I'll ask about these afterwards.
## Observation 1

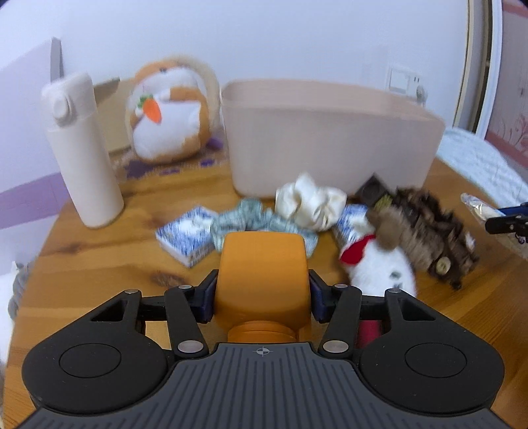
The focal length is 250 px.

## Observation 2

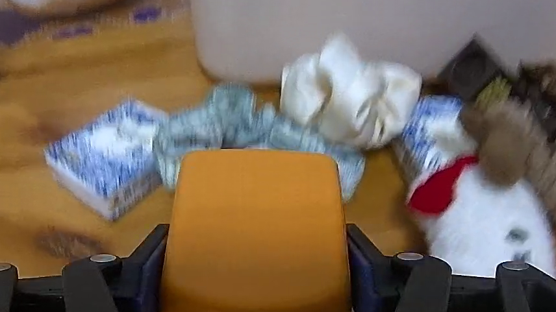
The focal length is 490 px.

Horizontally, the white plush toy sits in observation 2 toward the right.
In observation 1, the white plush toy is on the right.
